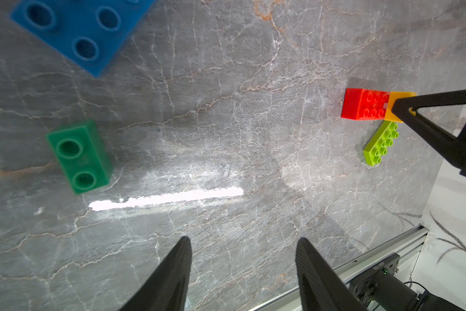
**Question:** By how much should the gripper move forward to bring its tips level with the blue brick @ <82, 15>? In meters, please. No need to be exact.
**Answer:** 0.03

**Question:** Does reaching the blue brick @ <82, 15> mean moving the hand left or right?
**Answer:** left

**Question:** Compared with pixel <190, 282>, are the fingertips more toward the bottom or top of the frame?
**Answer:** top

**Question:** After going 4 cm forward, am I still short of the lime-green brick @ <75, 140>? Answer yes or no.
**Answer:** no

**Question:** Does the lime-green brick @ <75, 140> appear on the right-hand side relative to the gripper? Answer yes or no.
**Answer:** no

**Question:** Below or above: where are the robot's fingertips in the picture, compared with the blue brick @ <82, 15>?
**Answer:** below

